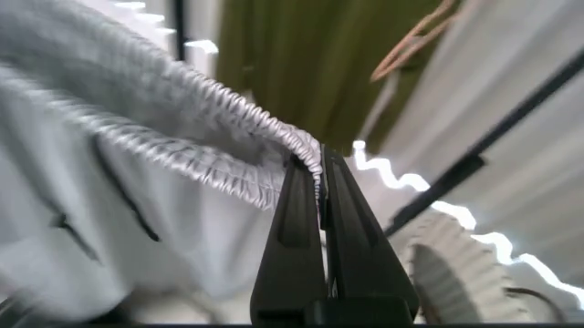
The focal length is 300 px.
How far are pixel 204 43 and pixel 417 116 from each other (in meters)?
1.187

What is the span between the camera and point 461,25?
0.934 meters

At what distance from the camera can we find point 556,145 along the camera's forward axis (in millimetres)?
985

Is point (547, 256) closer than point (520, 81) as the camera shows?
No

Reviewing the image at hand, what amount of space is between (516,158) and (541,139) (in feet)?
0.357

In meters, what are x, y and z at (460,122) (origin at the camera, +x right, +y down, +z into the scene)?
(0.660, -0.158, 1.131)

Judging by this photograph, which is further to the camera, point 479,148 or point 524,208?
point 524,208

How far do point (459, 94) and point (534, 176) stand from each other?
0.420m

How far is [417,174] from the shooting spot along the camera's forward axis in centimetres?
140.2

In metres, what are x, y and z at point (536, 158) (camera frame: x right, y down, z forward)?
(0.893, -0.015, 1.051)

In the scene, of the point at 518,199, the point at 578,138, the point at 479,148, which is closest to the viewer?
the point at 479,148

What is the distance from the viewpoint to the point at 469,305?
0.856 m

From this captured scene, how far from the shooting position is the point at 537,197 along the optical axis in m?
1.121

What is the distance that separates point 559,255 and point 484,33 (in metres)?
1.007

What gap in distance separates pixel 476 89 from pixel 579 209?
588 millimetres

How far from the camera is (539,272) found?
131.9 cm

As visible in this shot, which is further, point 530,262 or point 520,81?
point 530,262

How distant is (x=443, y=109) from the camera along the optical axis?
1139 millimetres

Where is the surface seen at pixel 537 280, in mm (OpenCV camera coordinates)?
(1121, 529, 1307)

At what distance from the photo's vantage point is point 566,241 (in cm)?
116.8

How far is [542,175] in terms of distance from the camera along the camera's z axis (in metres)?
1.063

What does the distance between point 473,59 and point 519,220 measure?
0.731 meters

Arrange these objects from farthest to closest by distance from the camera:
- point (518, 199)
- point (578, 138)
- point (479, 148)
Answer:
point (518, 199) → point (578, 138) → point (479, 148)
